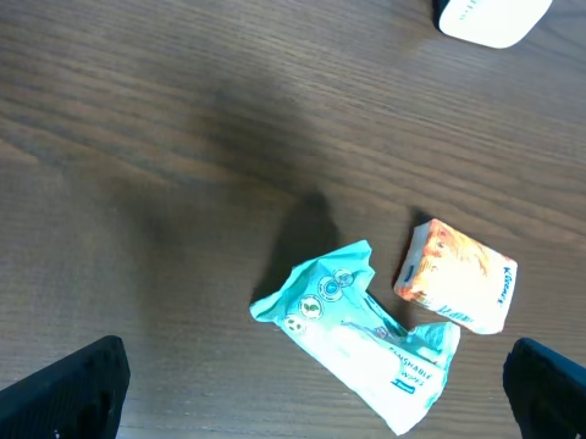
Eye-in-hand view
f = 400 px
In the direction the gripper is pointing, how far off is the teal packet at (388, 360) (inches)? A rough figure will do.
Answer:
It's 3 inches.
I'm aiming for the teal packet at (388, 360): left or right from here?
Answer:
The teal packet at (388, 360)? right.
